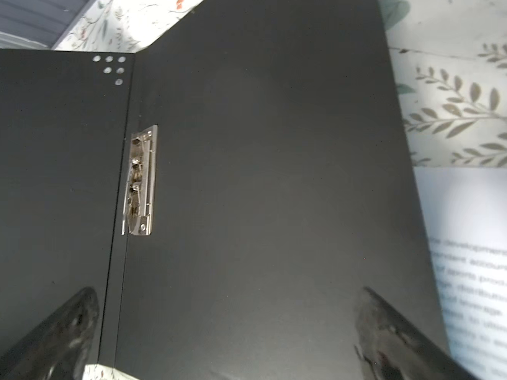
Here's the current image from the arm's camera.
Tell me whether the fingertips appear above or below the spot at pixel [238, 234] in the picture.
below

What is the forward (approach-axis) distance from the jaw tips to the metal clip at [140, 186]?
approximately 15.3 cm

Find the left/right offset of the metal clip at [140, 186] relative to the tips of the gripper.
8.3 cm to the left

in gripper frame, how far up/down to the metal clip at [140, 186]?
5.2 cm down

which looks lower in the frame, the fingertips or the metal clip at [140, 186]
the fingertips

